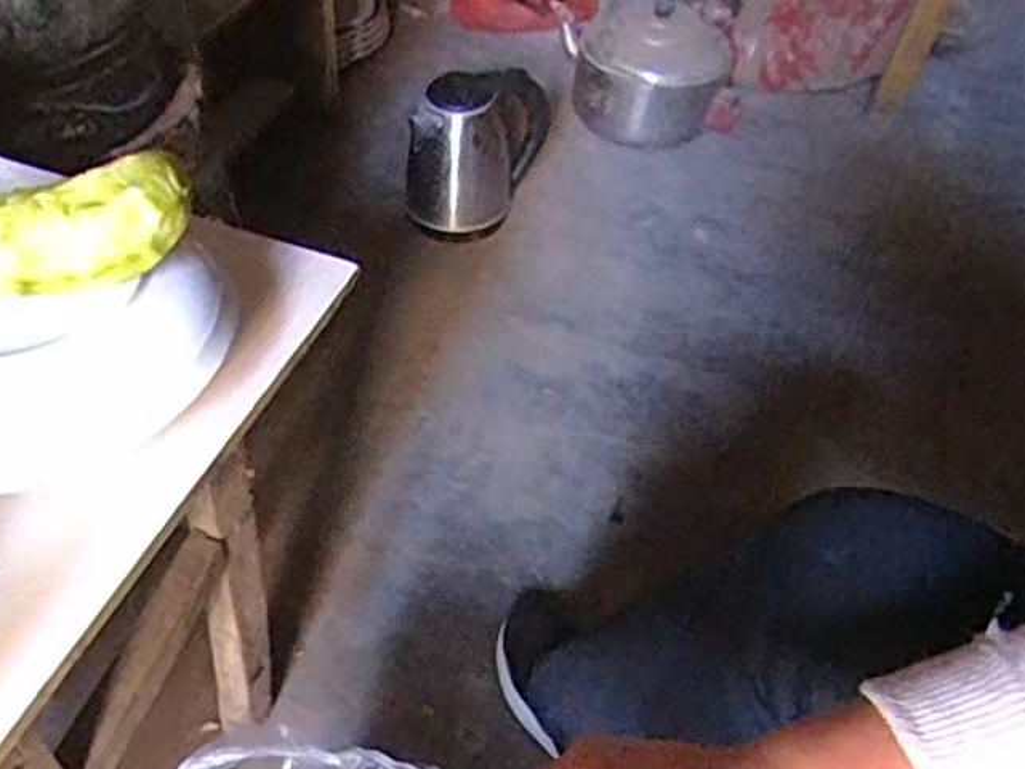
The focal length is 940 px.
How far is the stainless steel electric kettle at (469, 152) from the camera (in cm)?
138.9
